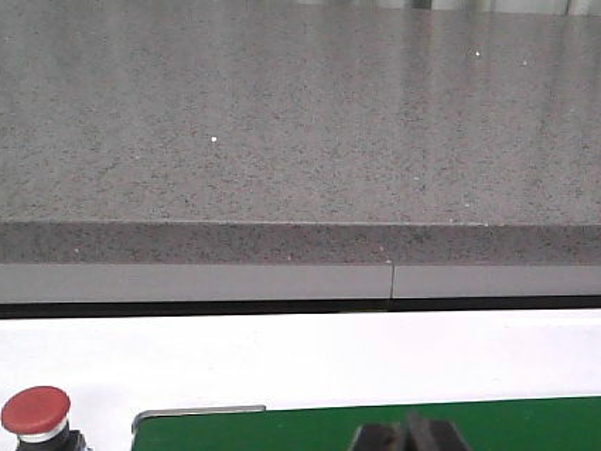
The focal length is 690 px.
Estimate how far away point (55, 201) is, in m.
0.560
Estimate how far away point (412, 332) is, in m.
0.611
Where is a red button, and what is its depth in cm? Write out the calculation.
Location: (37, 409)
Opposite edges: (2, 410), (68, 410)
Apparent size = 68 - 2 = 66 px
Real size ≈ 3.8 cm
Depth = focal length * real size / apparent size = 690 * 3.8 / 66 = 39.7 cm
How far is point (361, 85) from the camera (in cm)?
80.3
